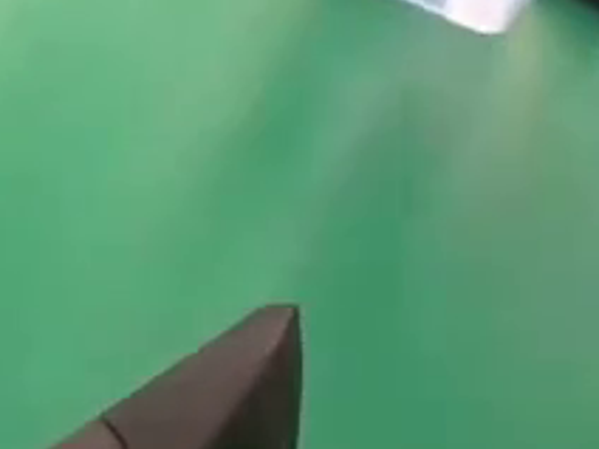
What's the z-distance of point (196, 91) from the camera?
Answer: 312mm
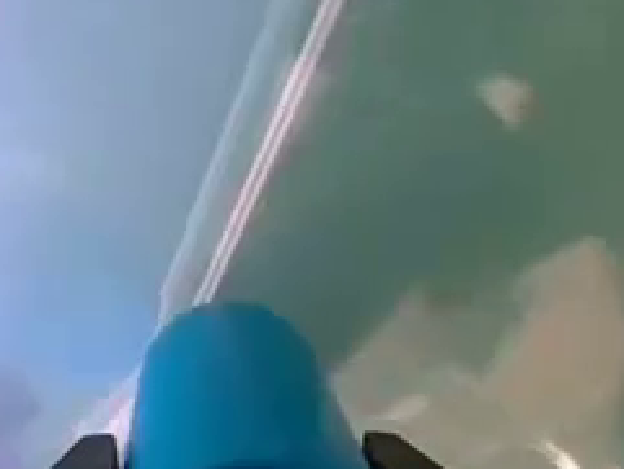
What's the z-distance of point (120, 415) from the camera?
Answer: 154mm
